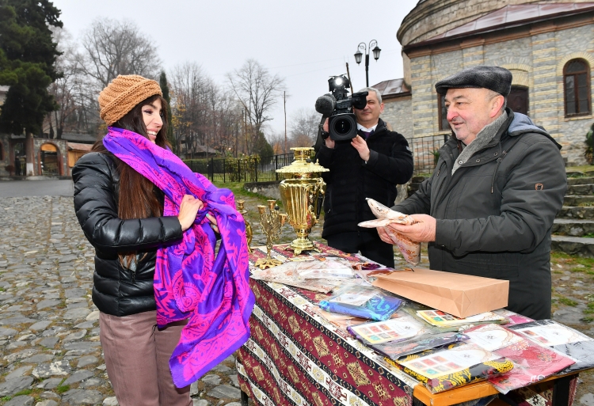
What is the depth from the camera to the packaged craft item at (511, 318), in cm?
166.1
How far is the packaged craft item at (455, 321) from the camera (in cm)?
158.9
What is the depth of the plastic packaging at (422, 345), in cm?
139.5
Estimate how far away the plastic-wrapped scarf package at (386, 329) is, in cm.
152.5
